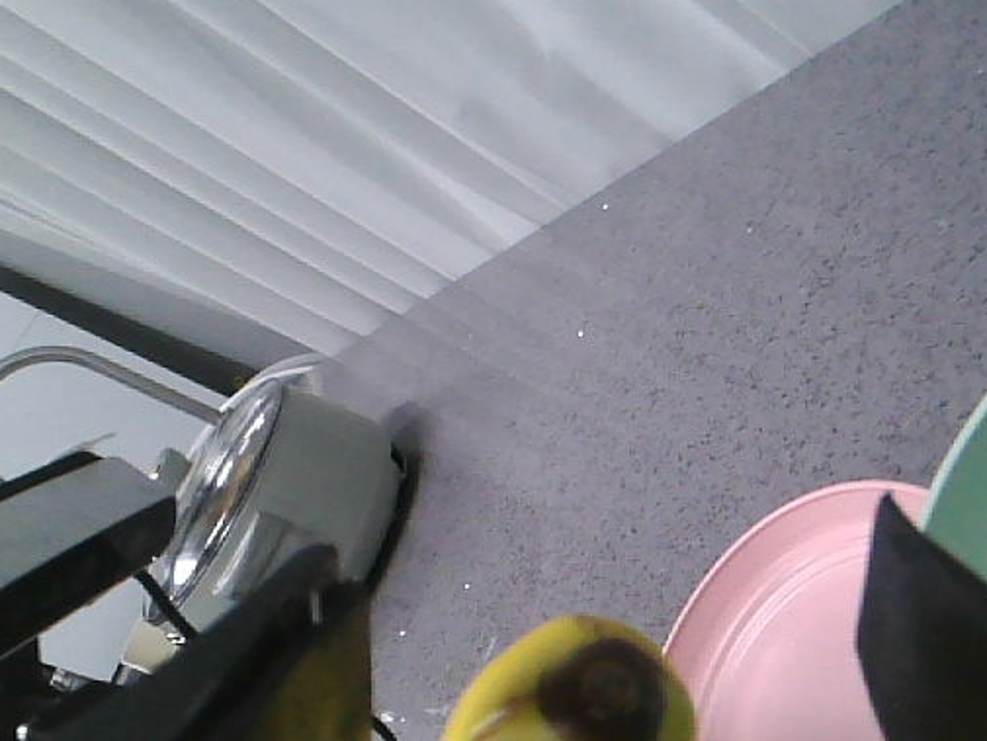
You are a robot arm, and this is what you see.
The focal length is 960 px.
> What's the camera depth reading for the banana seen at (569, 738)? Reply in plain English.
Approximately 4.8 inches.
> Which way, up or down in its own camera frame, should the end effector shift to point directly at the banana seen at (569, 738)? Reply in plain English.
In the picture, down.
> How far apart sideways are the gripper tips and the banana seen at (569, 738), and in what direction? Reply in plain English.
0.2 inches left, approximately.
